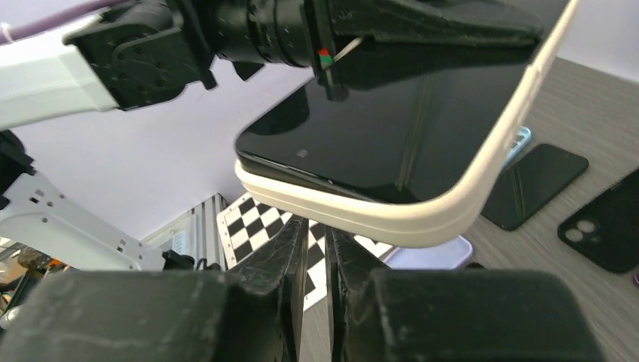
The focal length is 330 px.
**Question:** After the wrist spins the camera 360 degrees about its viewing axis, where does the slim black-screen phone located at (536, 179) appear, right or left?
**Answer:** Right.

**Question:** Which way should the wrist camera pan, right or left, to bring the slim black-screen phone to the middle of the image?
**Answer:** Right.

